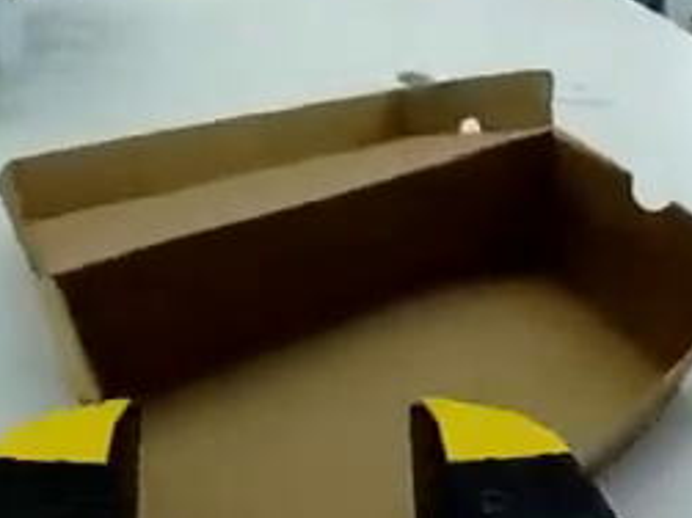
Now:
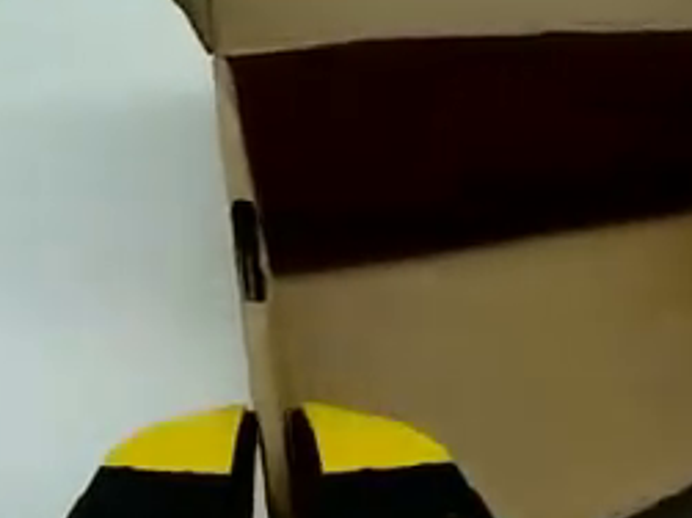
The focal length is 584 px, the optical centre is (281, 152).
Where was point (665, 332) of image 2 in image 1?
hidden
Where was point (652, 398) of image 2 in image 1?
out of view
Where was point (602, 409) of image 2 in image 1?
out of view
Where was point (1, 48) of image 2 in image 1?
out of view
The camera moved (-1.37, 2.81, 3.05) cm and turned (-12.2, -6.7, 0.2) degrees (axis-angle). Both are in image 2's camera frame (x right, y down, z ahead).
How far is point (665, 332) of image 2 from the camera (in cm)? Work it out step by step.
Same point in image 1: hidden, so can't triangulate
Estimated depth ≈ 17.6 cm
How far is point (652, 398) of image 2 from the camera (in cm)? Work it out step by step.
Same point in image 1: out of view, so can't triangulate
Estimated depth ≈ 15.8 cm
